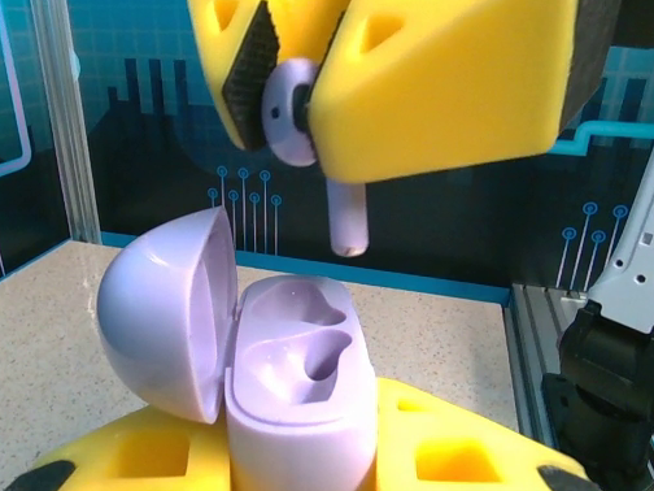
Calculate the distance from the surface at 558,396 to the surface at 479,239. [inches] Round it. Spell it out. Answer: eleven inches
What's the camera's distance to the surface at 594,317, in inches? Round it. Spell it out. Answer: sixteen inches
Range to the surface at 479,239, in inches? Round it. Spell it out. Answer: twenty-nine inches
